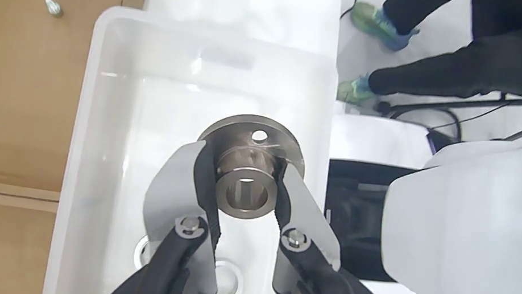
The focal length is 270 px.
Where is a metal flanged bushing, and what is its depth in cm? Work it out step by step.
Position in the image: (251, 148)
Edges: (242, 115), (268, 212)
Apparent size = √((268 - 242)² + (212 - 115)²) = 100 px
Real size ≈ 4.7 cm
Distance = focal length × real size / apparent size = 270 × 4.7 / 100 = 12.7 cm
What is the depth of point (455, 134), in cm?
120.0
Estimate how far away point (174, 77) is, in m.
0.305
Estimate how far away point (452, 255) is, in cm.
27.1
